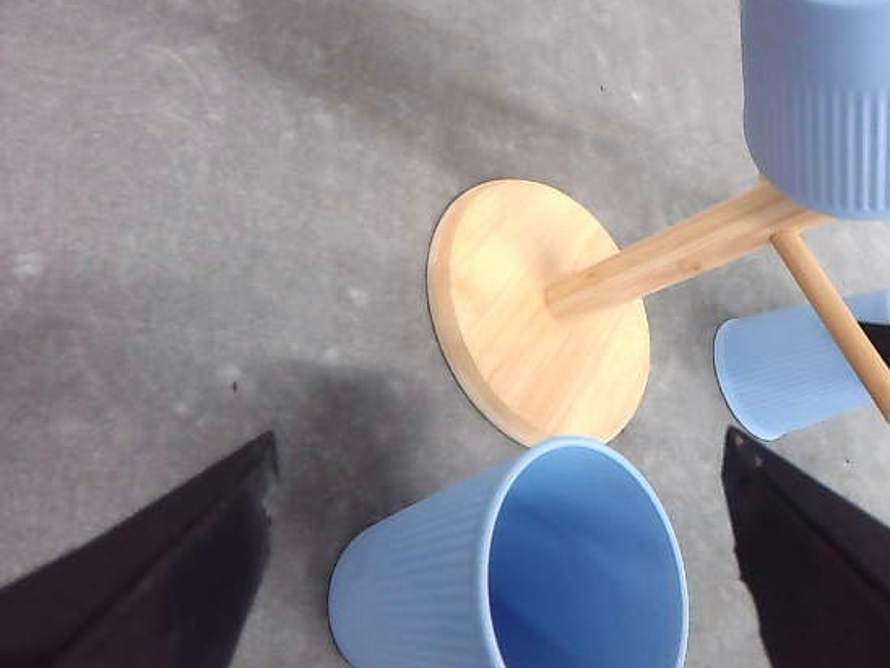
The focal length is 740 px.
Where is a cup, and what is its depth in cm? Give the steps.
Position in the image: (543, 563)
Edges: (345, 552), (678, 552)
Span in the image = 678 − 345 = 333 px
True span ≈ 12.0 cm
Distance from the camera = focal length × true span ÷ span in the image = 740 × 12.0 ÷ 333 = 26.7 cm
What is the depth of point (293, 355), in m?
0.30
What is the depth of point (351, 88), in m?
0.37
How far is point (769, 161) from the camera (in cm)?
24.4
